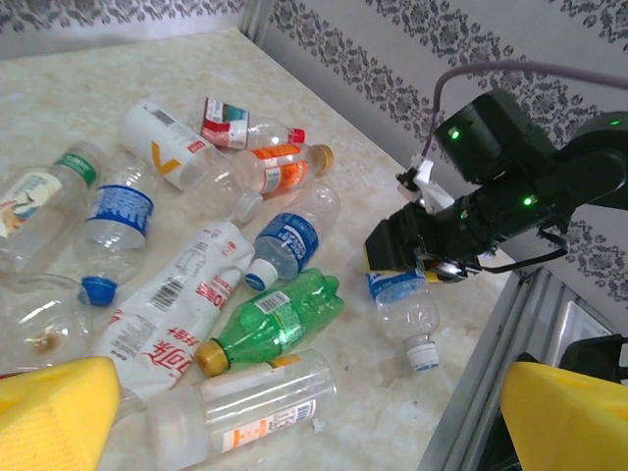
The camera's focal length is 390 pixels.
Input: So how far away from us is the green bottle at [280, 318] in this picture (m)? Reply in plain English.
Output: Looks like 0.358 metres.
Input: Camera-to-point at [79, 63] range (m)? Reply in plain English.
Output: About 0.554 metres from the camera.
Input: How far into the scene is the point at [396, 93], counting from the camera (m)? Reply in plain English.
Output: It's 0.695 metres away.
Input: Can you tell how far the point at [317, 433] is from the camera (m)? Reply in plain English.
Output: The camera is 0.366 metres from the point at [317, 433].
Input: What distance separates the point at [381, 356] from the camera (m)? Reply in plain English.
Output: Roughly 0.443 metres from the viewpoint.
Input: How far apart, point to point, are the green bottle at [280, 318] and the point at [301, 147] (m)? Reply in plain English.
Output: About 0.267 metres apart.
Input: Measure how far the point at [79, 63] and the point at [46, 206] are from each other. Report lengths in m. Reply in plain English.
Output: ~0.323 metres
